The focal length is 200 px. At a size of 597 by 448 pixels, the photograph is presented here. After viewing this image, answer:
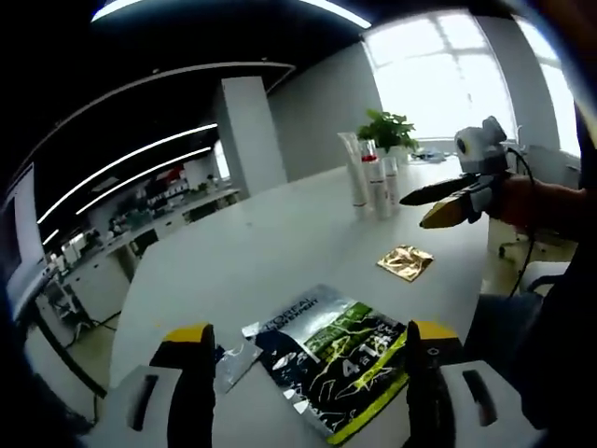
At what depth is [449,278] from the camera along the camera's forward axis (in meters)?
0.187

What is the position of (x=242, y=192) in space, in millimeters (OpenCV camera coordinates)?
(-1001, -665, 2886)

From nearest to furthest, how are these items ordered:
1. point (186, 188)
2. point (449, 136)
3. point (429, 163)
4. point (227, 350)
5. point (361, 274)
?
point (227, 350) < point (361, 274) < point (429, 163) < point (449, 136) < point (186, 188)

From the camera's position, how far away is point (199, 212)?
8.072ft

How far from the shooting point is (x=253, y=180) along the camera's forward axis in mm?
2747

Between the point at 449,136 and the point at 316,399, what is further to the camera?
the point at 449,136

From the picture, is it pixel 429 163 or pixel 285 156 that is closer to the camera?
pixel 429 163

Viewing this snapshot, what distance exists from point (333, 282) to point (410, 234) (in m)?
0.165

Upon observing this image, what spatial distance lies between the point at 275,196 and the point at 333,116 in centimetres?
233.3

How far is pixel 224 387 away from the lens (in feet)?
0.424

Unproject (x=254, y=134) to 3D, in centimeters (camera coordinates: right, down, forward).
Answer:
(-80.5, -151.1, 260.9)

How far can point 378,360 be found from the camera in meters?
0.129

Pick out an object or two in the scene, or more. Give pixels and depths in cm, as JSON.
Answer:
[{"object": "white table", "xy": [280, 243], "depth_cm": 40.4}, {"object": "gold sachet", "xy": [405, 263], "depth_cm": 23.8}, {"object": "torn silver scrap", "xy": [233, 358], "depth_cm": 16.1}, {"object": "potted plant", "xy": [387, 130], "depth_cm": 91.6}]

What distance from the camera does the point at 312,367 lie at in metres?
0.141

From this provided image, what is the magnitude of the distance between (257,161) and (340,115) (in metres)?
1.407

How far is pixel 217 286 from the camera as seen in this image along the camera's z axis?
0.301m

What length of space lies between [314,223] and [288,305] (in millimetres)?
264

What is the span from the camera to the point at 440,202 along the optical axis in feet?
0.527
